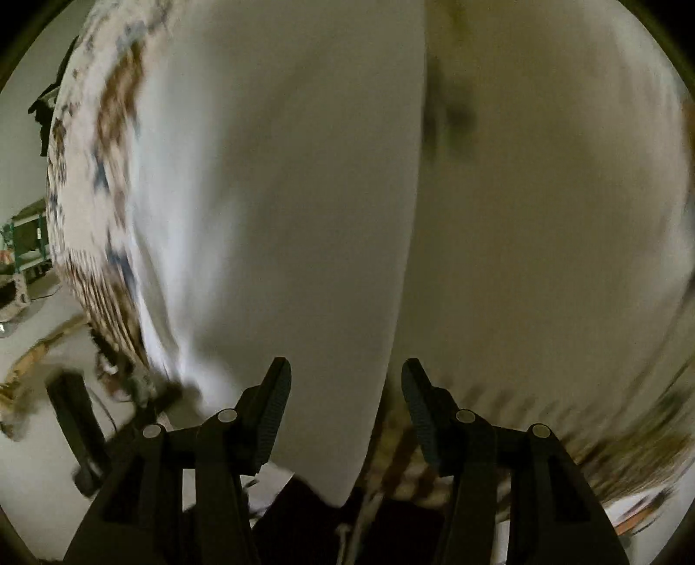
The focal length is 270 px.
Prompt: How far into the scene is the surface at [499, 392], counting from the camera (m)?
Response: 0.148 m

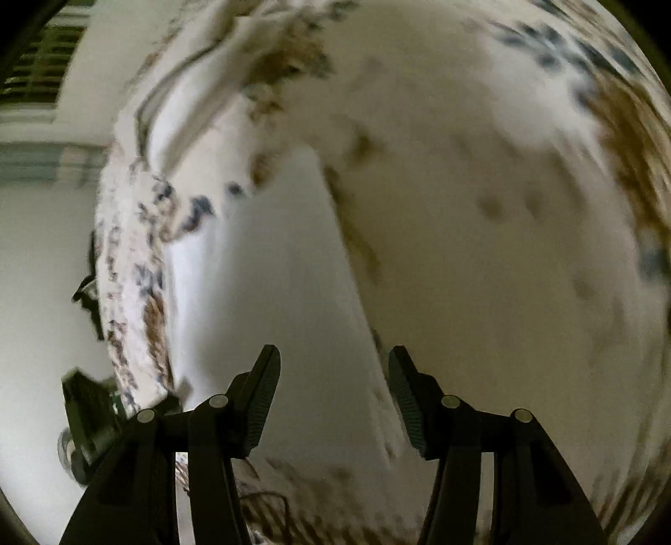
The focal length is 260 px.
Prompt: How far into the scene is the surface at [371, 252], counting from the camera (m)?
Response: 0.187 m

